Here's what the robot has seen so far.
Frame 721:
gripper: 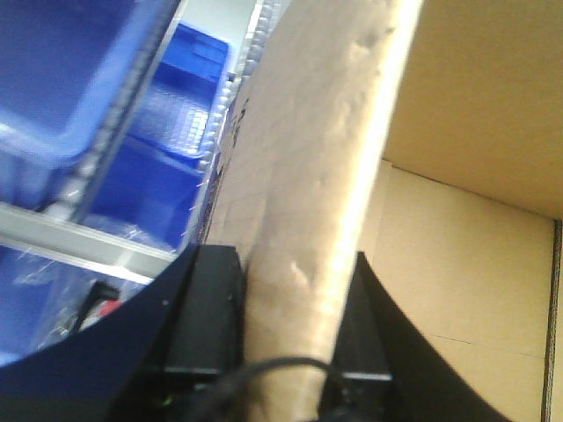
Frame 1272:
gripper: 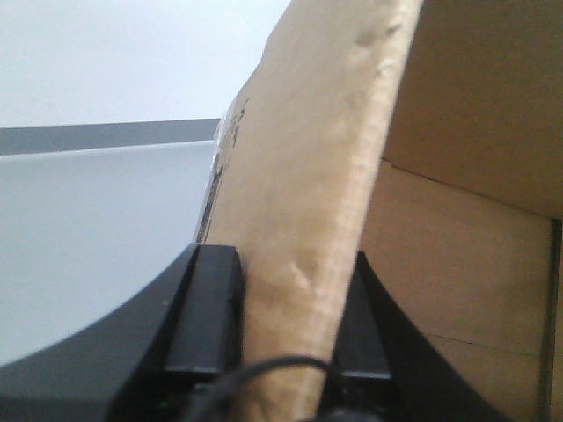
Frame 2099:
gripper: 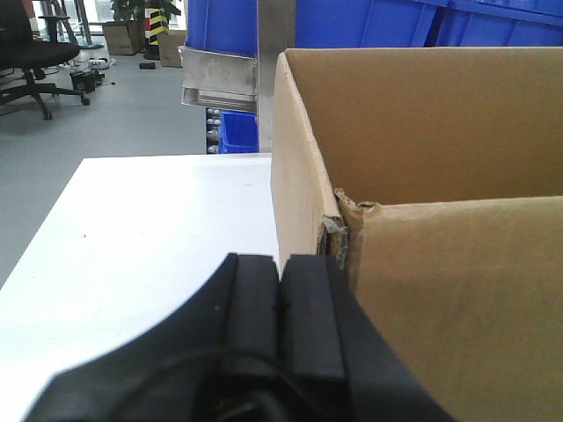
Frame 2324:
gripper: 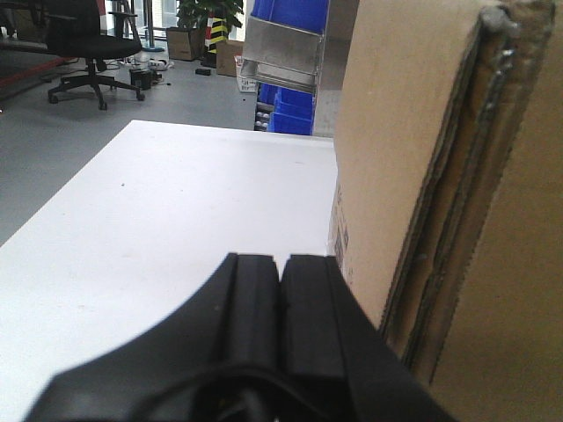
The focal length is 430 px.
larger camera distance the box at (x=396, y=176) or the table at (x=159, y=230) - The table.
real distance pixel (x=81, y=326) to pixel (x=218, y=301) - 30.7 cm.
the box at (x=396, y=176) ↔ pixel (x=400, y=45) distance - 5.0 cm.
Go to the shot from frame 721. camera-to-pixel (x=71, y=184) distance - 45.5 cm.
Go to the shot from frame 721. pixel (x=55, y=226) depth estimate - 43.3 cm.
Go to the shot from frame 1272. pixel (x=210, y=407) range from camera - 6.7 cm.
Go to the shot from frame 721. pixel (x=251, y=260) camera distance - 10.9 cm.
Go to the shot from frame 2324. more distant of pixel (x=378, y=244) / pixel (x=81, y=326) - Pixel (x=81, y=326).
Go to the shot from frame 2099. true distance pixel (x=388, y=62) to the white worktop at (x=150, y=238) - 38.0 cm.
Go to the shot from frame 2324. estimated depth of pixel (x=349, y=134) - 25.0 cm.
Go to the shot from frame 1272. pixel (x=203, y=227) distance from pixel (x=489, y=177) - 23.9 cm.
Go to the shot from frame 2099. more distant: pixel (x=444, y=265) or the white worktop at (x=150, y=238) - The white worktop at (x=150, y=238).
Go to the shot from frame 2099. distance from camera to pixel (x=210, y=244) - 58.5 cm.
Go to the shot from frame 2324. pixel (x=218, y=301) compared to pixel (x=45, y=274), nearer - Pixel (x=218, y=301).
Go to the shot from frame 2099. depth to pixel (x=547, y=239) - 15.2 cm.
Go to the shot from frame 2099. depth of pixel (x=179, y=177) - 73.7 cm.
